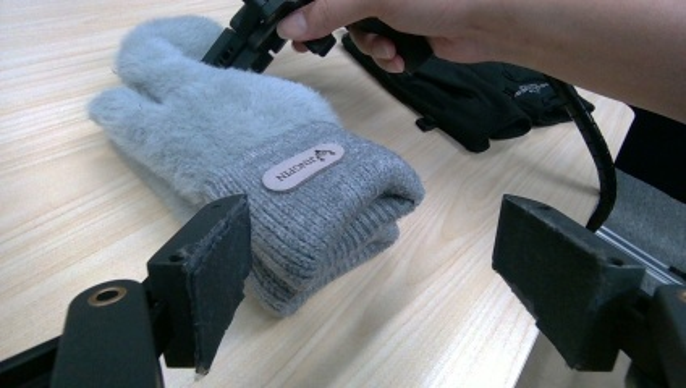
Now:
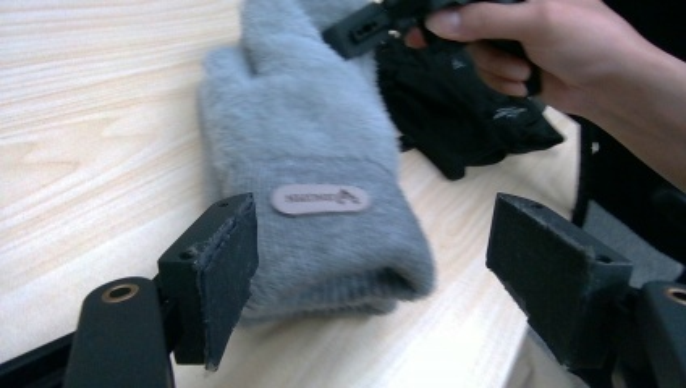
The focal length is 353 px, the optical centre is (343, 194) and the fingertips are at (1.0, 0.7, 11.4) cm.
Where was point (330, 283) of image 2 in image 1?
[352, 226]
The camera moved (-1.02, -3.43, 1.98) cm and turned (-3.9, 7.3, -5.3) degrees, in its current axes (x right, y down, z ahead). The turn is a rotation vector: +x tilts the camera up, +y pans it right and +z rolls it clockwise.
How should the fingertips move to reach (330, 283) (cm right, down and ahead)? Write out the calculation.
Same point in image 1: (352, 226)
Lens distortion: small
With the camera's turn undone = (352, 226) rotated by (3.9, -7.3, 5.3) degrees = (305, 201)
Disparity in y = 201 - 283 = -82 px
Pixels from centre = 201 - 194 = 7 px
Depth = (focal length * move down - pixels from centre * move ahead) / disparity = (353 * (-3.43) - 7 * 1.98) / (-82) = (-1210.79 - 13.86) / (-82) = -1224.65 / (-82) = 14.9 cm
Right of the camera = (x - centre x) * depth / focal length = (330 - 343) * 14.9 / 353 = -0.5 cm
Down from the camera = (y - centre y) * depth / focal length = (283 - 194) * 14.9 / 353 = 3.8 cm
Offset = (right, down, depth) - fingertips = (-0.5, 3.8, 14.9) - (1.0, 0.7, 11.4) = (-1.5, 3.1, 3.5) cm
Is that point where the fingertips would close? no
